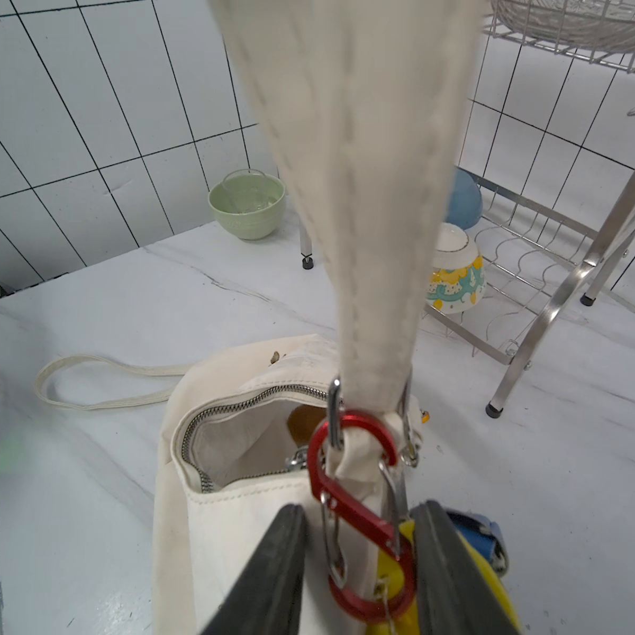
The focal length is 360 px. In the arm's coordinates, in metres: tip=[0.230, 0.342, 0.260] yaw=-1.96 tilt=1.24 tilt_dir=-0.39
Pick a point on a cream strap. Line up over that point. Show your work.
Cream strap: pixel (153, 371)
Spot straight below the gripper: (354, 630)
Error right in the picture ≈ -0.237 m
Error up in the picture ≈ 0.213 m
Picture right, in the arm's axes = (cos(yaw), sin(yaw)) = (cos(-1.96), sin(-1.96)) = (-0.379, -0.925)
Picture up, in the arm's axes = (-sin(yaw), cos(yaw)) = (0.925, -0.379)
Move = error right · picture right + error up · picture up = -0.237 · (-0.379, -0.925) + 0.213 · (0.925, -0.379) = (0.287, 0.138) m
New position = tip + move = (0.230, 0.342) + (0.287, 0.138) = (0.517, 0.480) m
Distance to move = √(0.287² + 0.138²) = 0.318 m
Lined up before moving (within 0.02 m)? 0.318 ≥ 0.02, so no
